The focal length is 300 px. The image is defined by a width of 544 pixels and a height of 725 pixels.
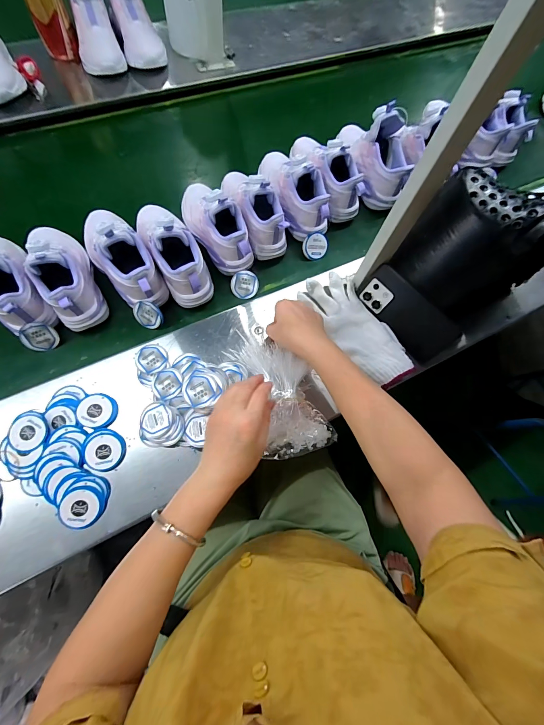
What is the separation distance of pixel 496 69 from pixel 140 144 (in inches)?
27.74

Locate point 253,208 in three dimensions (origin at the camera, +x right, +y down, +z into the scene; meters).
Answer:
(-0.032, -0.262, 0.515)

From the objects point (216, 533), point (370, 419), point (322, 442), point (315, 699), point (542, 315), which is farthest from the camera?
point (542, 315)

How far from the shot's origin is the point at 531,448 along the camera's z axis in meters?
1.246

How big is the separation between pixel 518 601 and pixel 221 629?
237 millimetres

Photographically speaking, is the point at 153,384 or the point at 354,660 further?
the point at 153,384

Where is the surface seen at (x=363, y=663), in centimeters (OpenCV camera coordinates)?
(6.4, 21.2, 21.5)

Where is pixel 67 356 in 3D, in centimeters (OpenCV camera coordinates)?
(-32.7, -0.9, 48.6)

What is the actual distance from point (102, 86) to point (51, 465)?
30.99 inches

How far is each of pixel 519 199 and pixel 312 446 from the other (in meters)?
0.408

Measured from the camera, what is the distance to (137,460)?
416mm

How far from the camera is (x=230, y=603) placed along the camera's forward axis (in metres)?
0.302

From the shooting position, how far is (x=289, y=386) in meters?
0.446

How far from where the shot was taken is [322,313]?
0.515 m

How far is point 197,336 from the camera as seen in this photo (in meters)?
0.496

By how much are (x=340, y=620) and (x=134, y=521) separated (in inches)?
10.72

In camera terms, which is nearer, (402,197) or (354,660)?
(354,660)

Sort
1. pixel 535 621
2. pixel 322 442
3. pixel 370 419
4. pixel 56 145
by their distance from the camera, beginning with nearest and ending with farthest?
pixel 535 621 → pixel 370 419 → pixel 322 442 → pixel 56 145

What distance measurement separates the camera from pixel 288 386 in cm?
44.6

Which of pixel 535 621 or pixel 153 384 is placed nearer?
pixel 535 621

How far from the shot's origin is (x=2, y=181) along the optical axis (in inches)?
28.83

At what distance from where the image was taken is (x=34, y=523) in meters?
0.375

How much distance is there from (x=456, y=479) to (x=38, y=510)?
0.487 metres
